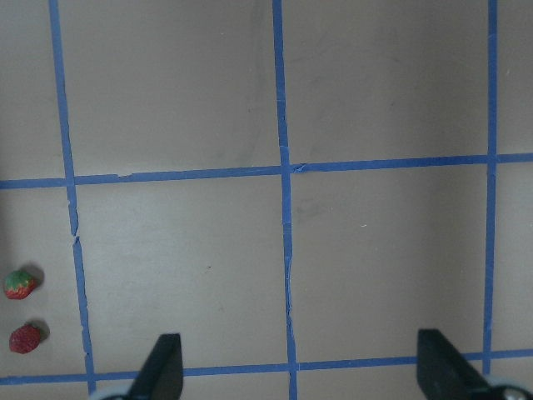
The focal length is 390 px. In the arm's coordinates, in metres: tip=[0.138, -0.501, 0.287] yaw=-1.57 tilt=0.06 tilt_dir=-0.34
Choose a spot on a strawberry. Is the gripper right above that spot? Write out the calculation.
Strawberry: at (19, 283)
Where the gripper would land: (276, 238)
Offset right in the image ≈ -0.289 m
Offset up in the image ≈ -0.044 m
Image right, in the arm's axes = (cos(yaw), sin(yaw)) = (cos(-1.57), sin(-1.57)) = (0.001, -1.000)
Image up, in the arm's axes = (-sin(yaw), cos(yaw)) = (1.000, 0.001)
Move = offset right × image right + offset up × image up = -0.289 × (0.001, -1.000) + (-0.044) × (1.000, 0.001) = (-0.044, 0.289) m
New position = tip + move = (0.138, -0.501) + (-0.044, 0.289) = (0.094, -0.212) m
Distance to move = √((-0.044)² + 0.289²) = 0.292 m
Lined up (within 0.02 m)? 0.292 ≥ 0.02, so no
